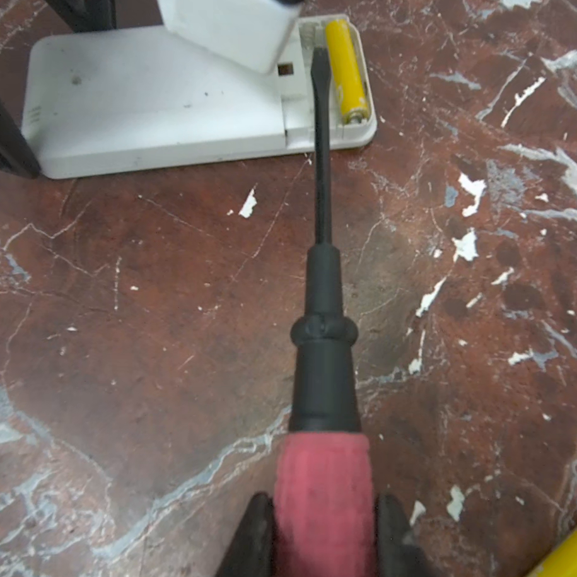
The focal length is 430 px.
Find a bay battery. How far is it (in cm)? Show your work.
Position in the image: (344, 69)
Edge pixels: (332, 20), (357, 118)
Size in the image = √((357 - 332)² + (118 - 20)²) = 101 px
True size ≈ 4.2 cm
Distance = focal length · true size / size in the image = 430 · 4.2 / 101 = 17.9 cm
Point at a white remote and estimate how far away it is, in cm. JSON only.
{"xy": [155, 99], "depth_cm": 15.6}
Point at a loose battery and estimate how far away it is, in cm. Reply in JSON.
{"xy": [574, 564], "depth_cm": 12.3}
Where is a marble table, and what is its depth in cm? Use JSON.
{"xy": [57, 315], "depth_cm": 14.7}
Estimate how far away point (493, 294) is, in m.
0.156
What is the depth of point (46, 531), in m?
0.128
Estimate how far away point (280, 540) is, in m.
0.080
